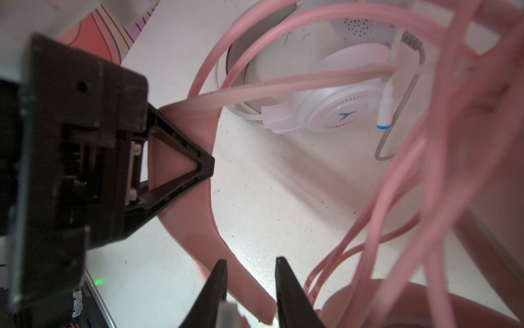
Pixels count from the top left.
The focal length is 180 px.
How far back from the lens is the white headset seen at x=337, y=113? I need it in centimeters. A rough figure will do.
~18 cm.

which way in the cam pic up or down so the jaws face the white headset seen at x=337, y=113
Up.

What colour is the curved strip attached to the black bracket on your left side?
The curved strip is pink.

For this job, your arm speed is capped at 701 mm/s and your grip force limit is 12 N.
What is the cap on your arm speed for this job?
Your arm speed is capped at 701 mm/s.

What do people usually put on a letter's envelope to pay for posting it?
A postage stamp

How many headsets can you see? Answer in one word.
One

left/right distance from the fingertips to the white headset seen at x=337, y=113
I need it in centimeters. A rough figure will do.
Right by 9 cm.

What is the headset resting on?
A white surface

